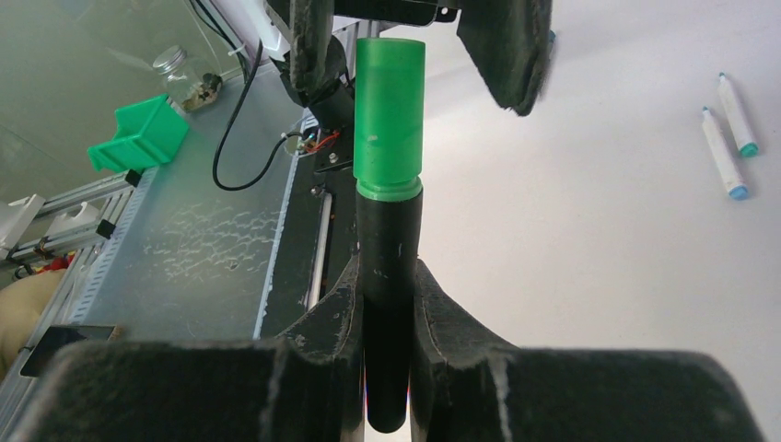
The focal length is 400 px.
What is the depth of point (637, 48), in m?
0.475
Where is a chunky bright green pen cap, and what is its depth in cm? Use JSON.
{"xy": [389, 57], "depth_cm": 8.0}
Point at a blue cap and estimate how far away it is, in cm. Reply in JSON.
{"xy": [739, 193], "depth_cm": 33.1}
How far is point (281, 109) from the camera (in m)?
0.716
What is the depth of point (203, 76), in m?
0.842
